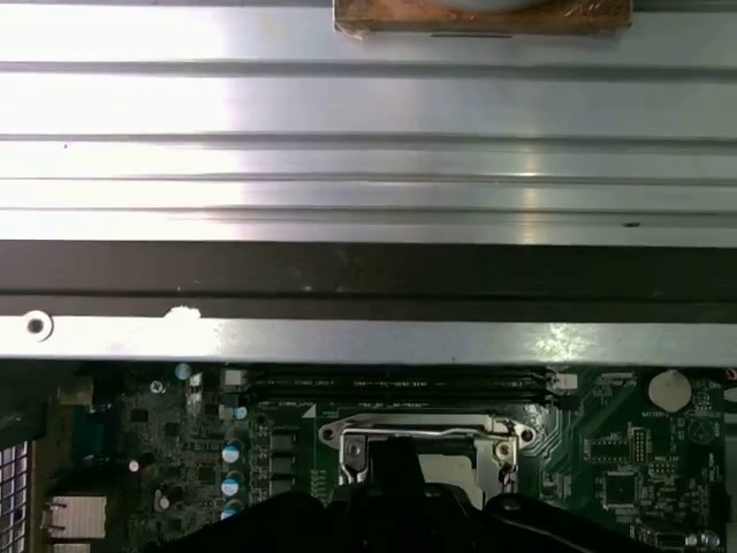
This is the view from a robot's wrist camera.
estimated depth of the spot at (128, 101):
0.25 m.
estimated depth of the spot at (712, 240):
0.25 m.
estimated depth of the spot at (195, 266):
0.07 m.
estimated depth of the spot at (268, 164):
0.25 m.
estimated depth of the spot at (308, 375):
0.22 m.
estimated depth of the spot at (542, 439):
0.22 m.
